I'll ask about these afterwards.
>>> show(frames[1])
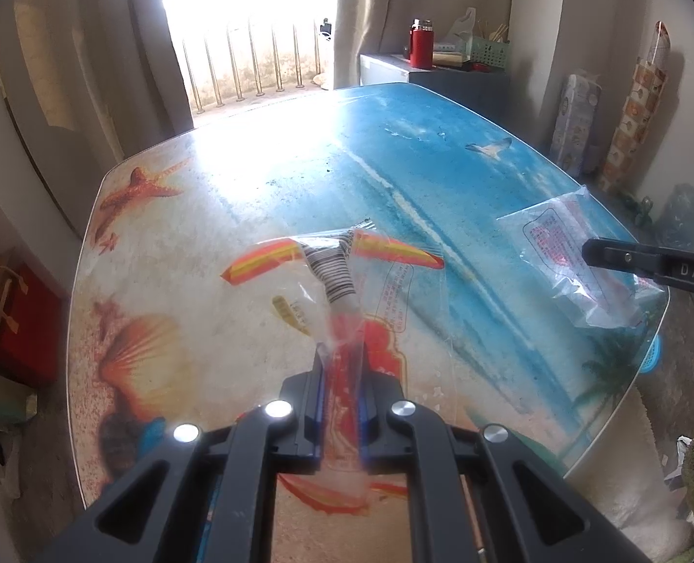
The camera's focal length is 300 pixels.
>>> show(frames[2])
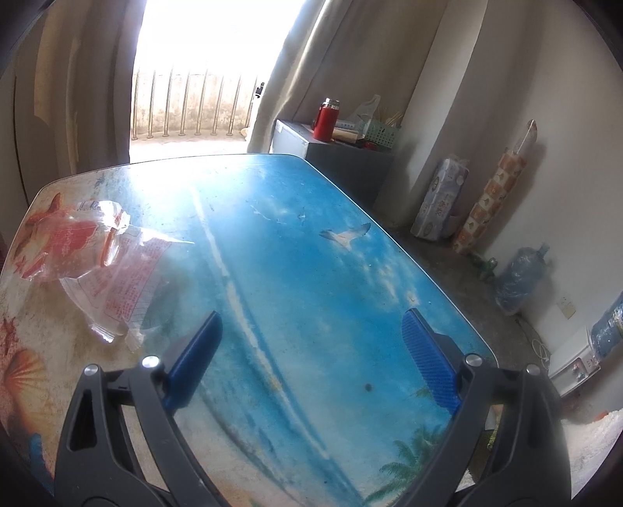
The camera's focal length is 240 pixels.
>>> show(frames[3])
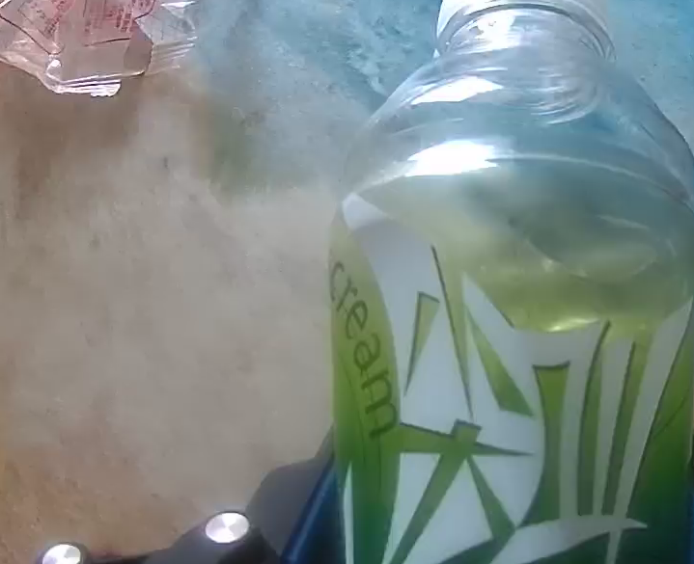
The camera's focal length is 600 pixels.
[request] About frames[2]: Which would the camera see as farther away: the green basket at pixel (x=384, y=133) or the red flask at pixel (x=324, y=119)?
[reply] Comparing how far the green basket at pixel (x=384, y=133) and the red flask at pixel (x=324, y=119) are from the camera, the farther is the green basket.
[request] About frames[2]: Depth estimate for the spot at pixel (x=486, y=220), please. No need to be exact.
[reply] Seen from the camera, the spot at pixel (x=486, y=220) lies at a depth of 49 in.
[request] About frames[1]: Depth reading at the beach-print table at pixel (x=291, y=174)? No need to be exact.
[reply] The camera is separated from the beach-print table at pixel (x=291, y=174) by 11 in.
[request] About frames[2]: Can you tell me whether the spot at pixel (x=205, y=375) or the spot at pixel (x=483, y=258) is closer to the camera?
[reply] The spot at pixel (x=205, y=375) and the spot at pixel (x=483, y=258) differ in depth, and the closer of them is the spot at pixel (x=205, y=375).
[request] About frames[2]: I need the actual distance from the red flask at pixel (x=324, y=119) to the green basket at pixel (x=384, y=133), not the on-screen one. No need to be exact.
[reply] The vector from the red flask at pixel (x=324, y=119) to the green basket at pixel (x=384, y=133) has a length of 16 in.
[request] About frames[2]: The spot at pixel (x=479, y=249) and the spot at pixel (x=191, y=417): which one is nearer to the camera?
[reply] The spot at pixel (x=479, y=249) and the spot at pixel (x=191, y=417) differ in depth, and the closer of them is the spot at pixel (x=191, y=417).
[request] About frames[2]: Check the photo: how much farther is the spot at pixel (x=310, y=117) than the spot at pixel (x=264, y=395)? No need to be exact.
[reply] Depth-wise, the spot at pixel (x=310, y=117) exceeds the spot at pixel (x=264, y=395) by 38 in.
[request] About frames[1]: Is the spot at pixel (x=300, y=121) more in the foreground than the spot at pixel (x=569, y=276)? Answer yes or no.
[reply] No
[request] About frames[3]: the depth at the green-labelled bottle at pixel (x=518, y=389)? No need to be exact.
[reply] Measured from the camera, the green-labelled bottle at pixel (x=518, y=389) is 3 in away.
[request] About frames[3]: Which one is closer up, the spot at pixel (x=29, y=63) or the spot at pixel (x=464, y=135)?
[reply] Between the spot at pixel (x=29, y=63) and the spot at pixel (x=464, y=135), the one more in the foreground is the spot at pixel (x=464, y=135).
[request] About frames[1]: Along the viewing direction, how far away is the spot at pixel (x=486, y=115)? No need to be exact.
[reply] The spot at pixel (x=486, y=115) appears at a camera distance of 41 in.
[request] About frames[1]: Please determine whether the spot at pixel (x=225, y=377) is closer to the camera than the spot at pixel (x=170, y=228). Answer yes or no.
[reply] Yes
